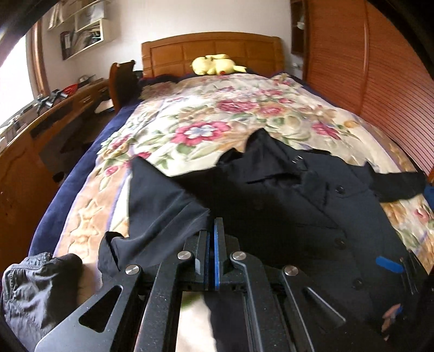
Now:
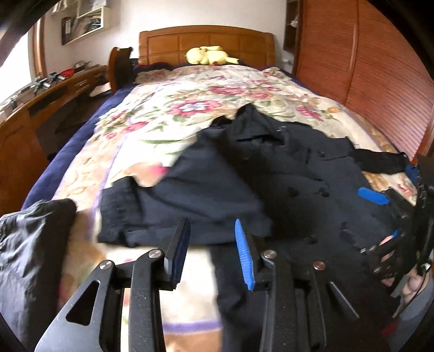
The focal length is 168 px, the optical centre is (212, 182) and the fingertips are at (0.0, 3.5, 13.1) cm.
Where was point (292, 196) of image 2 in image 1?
[306, 254]
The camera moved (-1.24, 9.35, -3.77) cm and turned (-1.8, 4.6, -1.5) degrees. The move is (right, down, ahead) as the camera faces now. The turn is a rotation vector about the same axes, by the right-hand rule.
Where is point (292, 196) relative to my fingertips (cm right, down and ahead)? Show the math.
In image 1: (306, 254)
Lens distortion: too large to triangulate
Depth by eye ≈ 28.6 cm
Right of the camera ≈ 14.7 cm
Down from the camera ≈ 2.5 cm
From the fingertips = (right, down, depth) - fingertips = (14.7, 2.5, 28.6) - (0.0, 3.5, 13.1) = (14.7, -1.0, 15.5) cm
Between the fingers? no
